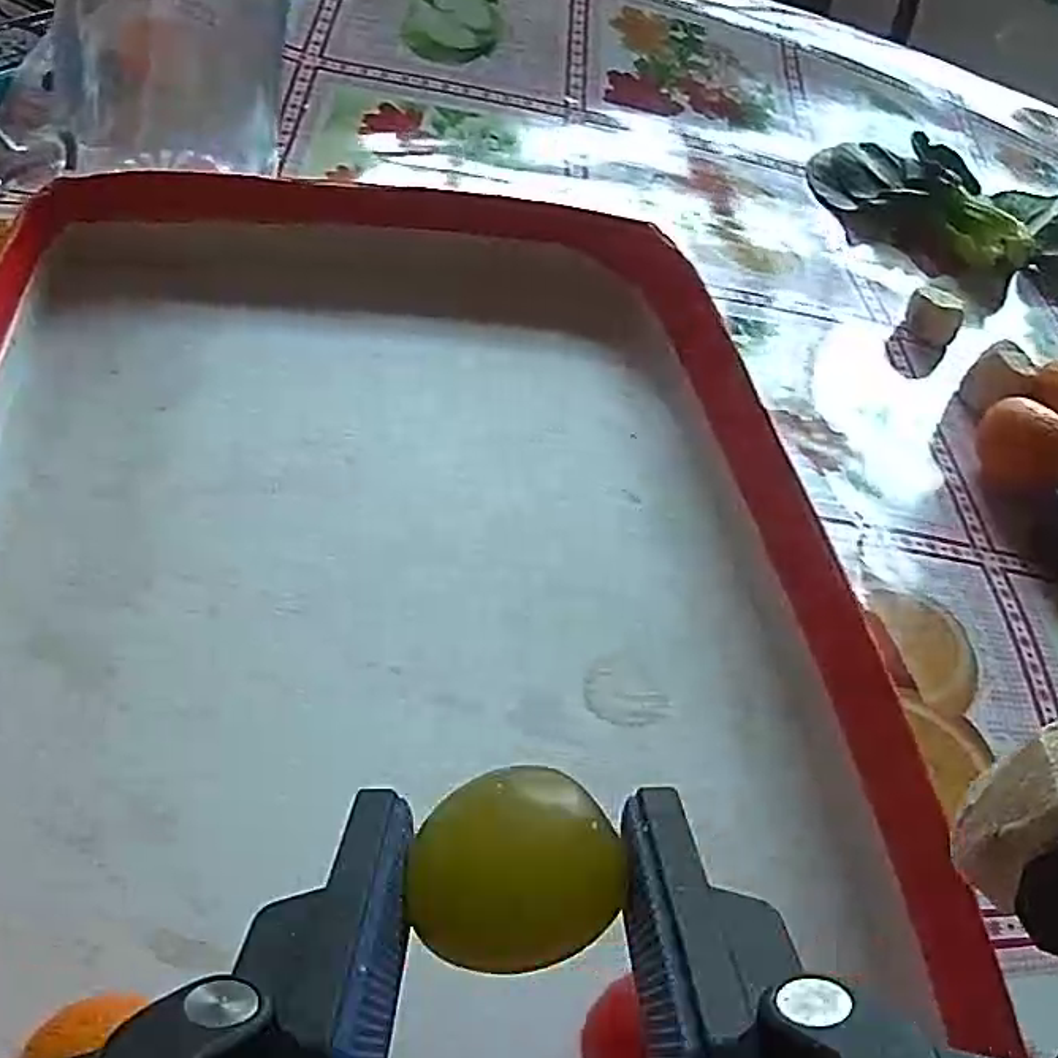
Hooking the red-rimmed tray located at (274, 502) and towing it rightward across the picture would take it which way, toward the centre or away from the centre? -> toward the centre
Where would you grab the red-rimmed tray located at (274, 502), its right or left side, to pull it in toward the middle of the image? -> right
